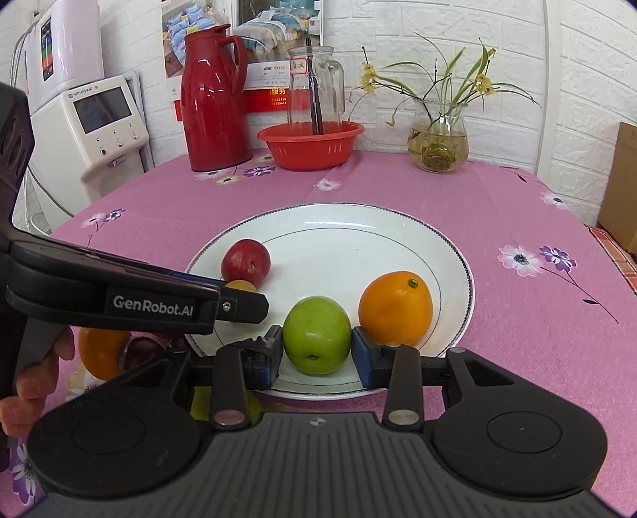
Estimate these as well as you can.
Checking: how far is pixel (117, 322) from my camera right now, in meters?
Close to 0.077m.
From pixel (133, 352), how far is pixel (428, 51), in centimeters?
It comes to 60.2cm.
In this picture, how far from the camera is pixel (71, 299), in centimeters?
The depth is 6.3cm.
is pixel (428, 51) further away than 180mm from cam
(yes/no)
Yes.
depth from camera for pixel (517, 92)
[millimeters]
The depth is 404mm.
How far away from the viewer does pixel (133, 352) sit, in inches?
Around 5.7in.
